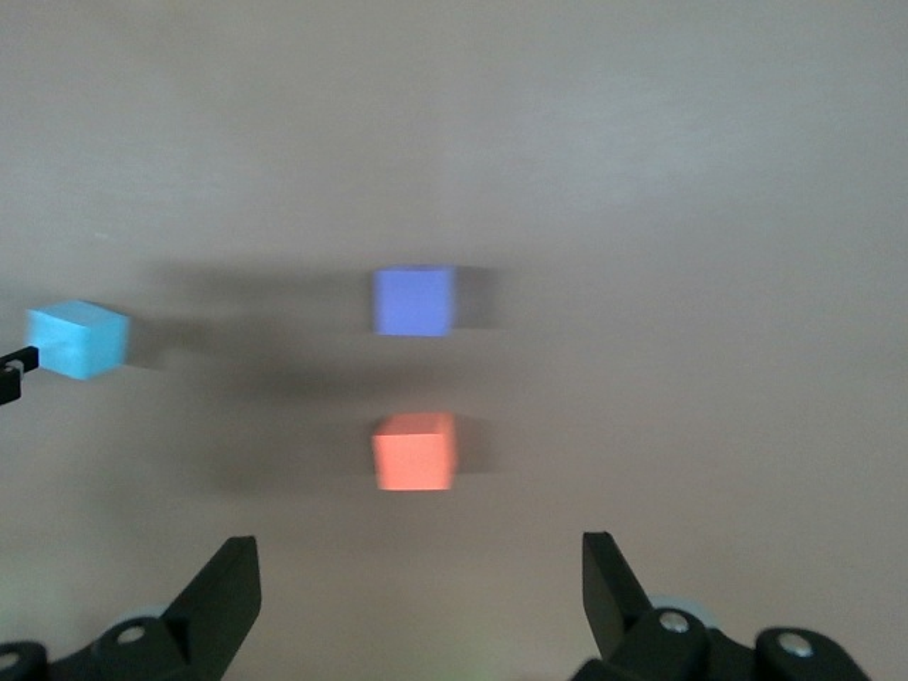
1. What's the sideways correction so the jaws line up with the orange block at pixel (414, 451)? Report lengths in cm.
2.7 centimeters to the left
2. how far do the fingers have to go forward to get to the orange block at pixel (414, 451)
Report lengths in cm.
36.5 centimeters
